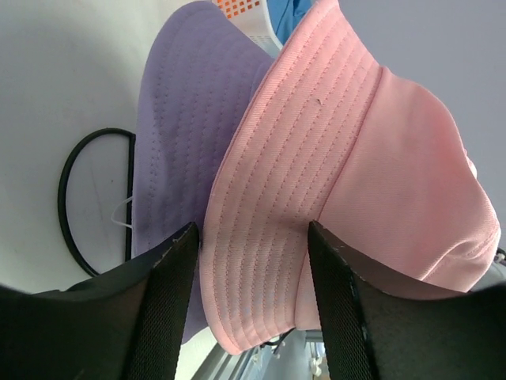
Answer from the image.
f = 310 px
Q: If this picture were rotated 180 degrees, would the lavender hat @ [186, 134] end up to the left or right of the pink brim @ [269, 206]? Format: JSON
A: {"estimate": "right"}
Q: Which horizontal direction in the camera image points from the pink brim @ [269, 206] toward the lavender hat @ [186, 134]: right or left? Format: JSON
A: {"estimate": "left"}
